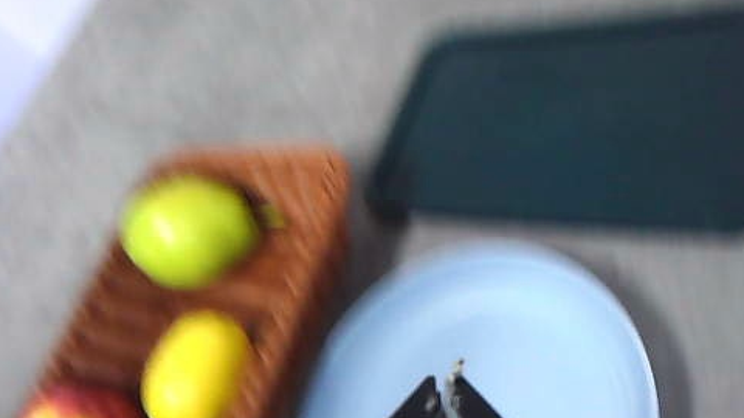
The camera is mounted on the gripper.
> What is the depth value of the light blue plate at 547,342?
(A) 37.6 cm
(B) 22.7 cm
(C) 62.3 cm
(A) 37.6 cm
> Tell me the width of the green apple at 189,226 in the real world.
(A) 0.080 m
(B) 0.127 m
(A) 0.080 m
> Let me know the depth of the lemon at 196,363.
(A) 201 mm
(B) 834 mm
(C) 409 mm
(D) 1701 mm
(C) 409 mm
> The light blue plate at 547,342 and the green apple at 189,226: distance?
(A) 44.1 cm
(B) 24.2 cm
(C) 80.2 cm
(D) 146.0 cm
(B) 24.2 cm
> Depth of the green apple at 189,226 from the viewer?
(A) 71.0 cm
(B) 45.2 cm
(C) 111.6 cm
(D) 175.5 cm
(B) 45.2 cm
